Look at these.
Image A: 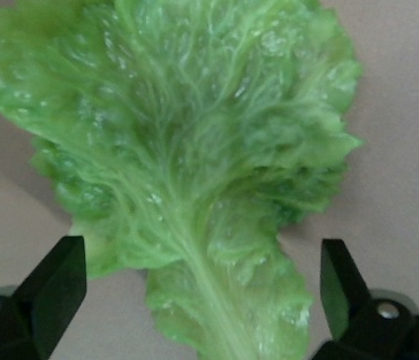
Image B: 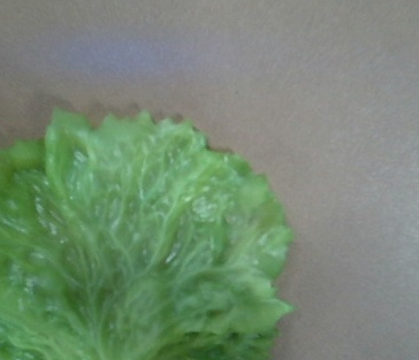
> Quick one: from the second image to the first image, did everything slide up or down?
up
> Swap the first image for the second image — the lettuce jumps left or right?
left
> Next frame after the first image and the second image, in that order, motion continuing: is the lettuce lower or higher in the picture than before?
lower
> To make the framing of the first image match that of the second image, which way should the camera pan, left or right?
right
